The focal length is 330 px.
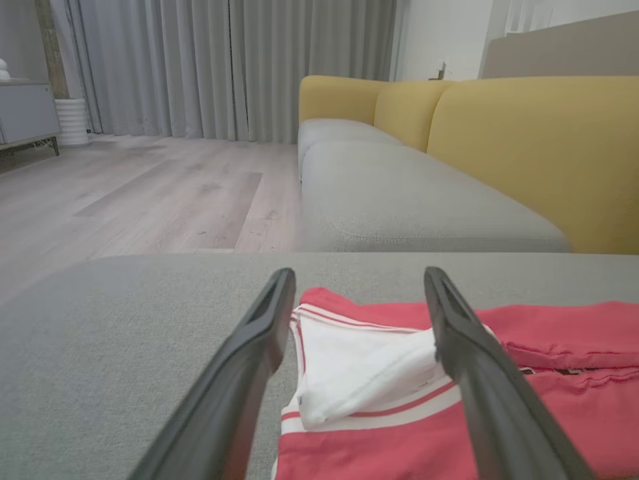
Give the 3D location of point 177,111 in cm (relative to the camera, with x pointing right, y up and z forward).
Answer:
(-142.8, 129.5, 349.9)

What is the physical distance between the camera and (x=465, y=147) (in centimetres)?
122.5

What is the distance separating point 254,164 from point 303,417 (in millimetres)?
2594

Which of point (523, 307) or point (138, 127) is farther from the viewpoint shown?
point (138, 127)

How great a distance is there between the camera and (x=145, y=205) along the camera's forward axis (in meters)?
1.676

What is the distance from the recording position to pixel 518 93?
3.101 feet

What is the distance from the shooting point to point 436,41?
2.257 meters

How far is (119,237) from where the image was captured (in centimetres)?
134.1

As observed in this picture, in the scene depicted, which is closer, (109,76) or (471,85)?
(471,85)

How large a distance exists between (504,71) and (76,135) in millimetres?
3126

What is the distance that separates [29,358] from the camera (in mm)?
266

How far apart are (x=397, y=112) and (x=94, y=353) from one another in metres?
2.132

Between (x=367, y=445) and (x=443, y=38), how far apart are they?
2.596 metres

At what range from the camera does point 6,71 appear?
235.2 centimetres

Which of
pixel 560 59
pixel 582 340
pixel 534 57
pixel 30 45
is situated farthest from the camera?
pixel 30 45

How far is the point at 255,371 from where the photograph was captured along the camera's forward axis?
71 millimetres

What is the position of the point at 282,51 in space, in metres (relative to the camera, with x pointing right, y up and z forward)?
(-0.361, 1.870, 3.343)

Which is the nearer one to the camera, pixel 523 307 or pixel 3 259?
pixel 523 307

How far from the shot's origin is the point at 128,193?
72.17 inches

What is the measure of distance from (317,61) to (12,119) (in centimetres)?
249.1

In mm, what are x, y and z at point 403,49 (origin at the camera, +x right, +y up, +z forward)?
(779, 1769, 2992)

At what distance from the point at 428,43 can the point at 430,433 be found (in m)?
2.846

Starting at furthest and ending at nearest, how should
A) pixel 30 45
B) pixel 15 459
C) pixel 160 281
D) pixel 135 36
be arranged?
pixel 135 36 > pixel 30 45 > pixel 160 281 > pixel 15 459
